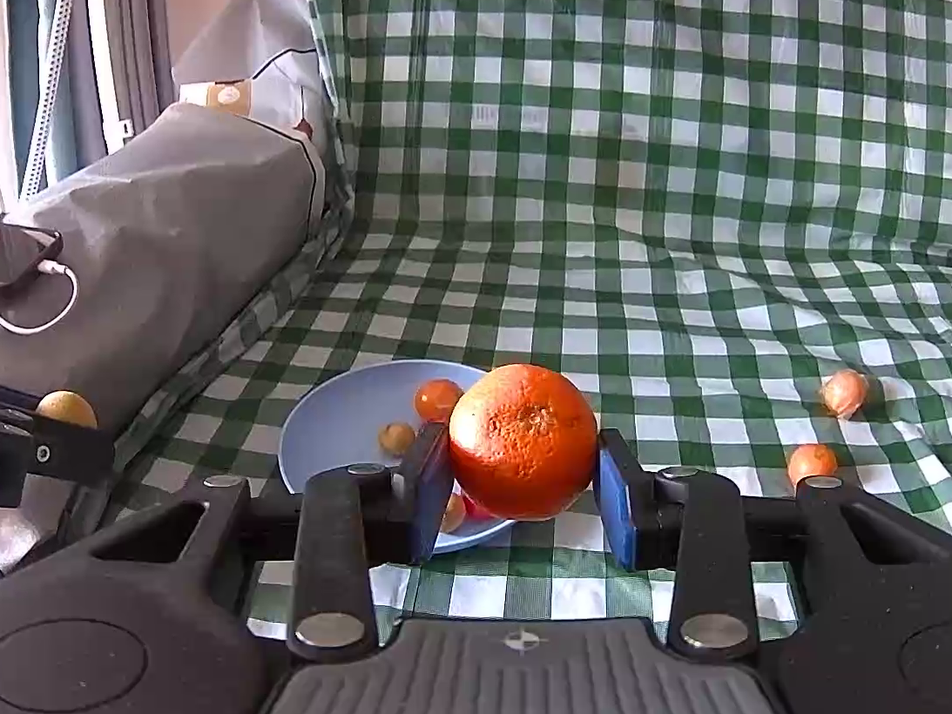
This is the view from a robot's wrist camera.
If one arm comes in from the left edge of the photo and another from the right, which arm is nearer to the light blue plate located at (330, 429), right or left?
Left
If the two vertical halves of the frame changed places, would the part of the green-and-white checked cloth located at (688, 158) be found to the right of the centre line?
No
